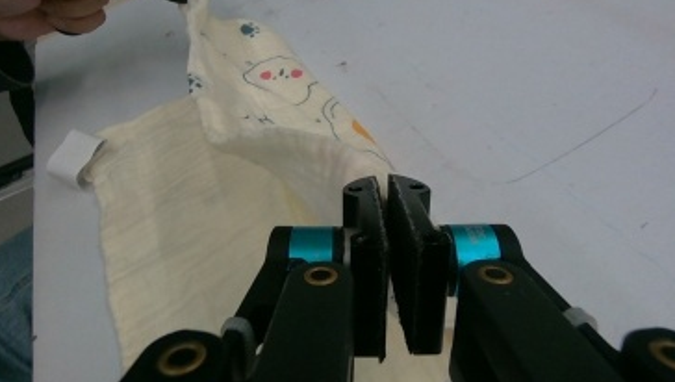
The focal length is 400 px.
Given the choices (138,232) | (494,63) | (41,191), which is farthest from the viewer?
(41,191)

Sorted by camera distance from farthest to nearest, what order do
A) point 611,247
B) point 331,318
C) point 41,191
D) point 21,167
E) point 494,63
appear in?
1. point 21,167
2. point 41,191
3. point 494,63
4. point 611,247
5. point 331,318

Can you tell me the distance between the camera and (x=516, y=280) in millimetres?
67

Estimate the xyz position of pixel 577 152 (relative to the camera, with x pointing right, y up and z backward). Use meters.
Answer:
(0.137, 0.022, -0.227)

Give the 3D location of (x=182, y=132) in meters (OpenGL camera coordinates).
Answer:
(-0.121, 0.045, -0.315)

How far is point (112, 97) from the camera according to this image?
369mm

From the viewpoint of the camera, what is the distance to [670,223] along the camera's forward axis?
192 mm

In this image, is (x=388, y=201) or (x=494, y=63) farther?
(x=494, y=63)

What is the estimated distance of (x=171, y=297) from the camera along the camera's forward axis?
0.23 m

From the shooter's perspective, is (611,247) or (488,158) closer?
(611,247)

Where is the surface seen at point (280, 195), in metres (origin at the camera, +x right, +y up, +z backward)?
(-0.036, -0.003, -0.255)

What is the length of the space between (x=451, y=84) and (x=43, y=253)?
30.3cm

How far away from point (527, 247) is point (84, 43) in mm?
491

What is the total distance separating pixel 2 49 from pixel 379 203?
41.7 cm

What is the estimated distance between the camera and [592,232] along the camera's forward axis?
0.20m

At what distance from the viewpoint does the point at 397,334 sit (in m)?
0.19

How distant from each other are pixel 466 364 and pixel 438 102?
0.750 ft

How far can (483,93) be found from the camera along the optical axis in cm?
27.1

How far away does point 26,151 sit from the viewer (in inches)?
53.04

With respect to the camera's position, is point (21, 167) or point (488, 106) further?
point (21, 167)

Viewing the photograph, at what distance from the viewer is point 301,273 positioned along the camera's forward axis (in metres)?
0.07

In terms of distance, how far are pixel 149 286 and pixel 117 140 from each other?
0.15 metres

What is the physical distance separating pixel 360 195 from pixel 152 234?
0.673 ft
